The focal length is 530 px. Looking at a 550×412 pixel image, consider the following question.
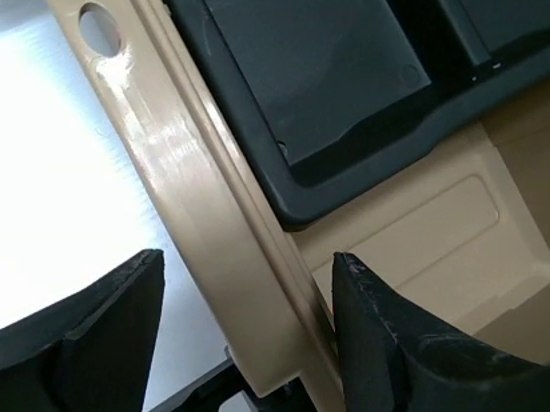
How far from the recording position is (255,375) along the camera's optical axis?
131 millimetres

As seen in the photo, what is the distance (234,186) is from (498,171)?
231mm

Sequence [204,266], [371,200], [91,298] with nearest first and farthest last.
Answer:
[91,298] → [204,266] → [371,200]

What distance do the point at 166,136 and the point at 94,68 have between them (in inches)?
0.88

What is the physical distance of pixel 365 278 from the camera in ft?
0.39

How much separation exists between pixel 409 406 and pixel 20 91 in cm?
28.2

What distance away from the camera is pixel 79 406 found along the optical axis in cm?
8.3

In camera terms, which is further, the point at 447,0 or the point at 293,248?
the point at 447,0

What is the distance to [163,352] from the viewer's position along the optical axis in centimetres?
29.0

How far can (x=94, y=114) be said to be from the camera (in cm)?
29.2

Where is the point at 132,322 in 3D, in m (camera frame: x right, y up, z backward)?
(-0.031, -0.025, -0.113)

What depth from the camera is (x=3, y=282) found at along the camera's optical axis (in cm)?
27.3

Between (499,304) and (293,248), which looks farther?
(499,304)

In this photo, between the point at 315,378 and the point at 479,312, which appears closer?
the point at 315,378

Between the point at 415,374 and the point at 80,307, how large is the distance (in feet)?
0.21

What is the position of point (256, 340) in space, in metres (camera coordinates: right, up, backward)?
(-0.005, -0.034, -0.131)

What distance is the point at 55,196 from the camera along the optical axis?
0.28 m

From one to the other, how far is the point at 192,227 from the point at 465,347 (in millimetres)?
69

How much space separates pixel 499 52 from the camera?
21.0 cm

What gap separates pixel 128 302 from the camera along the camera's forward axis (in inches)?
4.36

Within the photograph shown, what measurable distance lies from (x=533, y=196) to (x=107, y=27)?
0.27m

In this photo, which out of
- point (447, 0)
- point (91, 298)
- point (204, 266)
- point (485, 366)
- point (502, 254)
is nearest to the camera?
point (485, 366)

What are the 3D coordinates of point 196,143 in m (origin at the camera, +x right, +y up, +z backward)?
(-0.019, 0.015, -0.126)
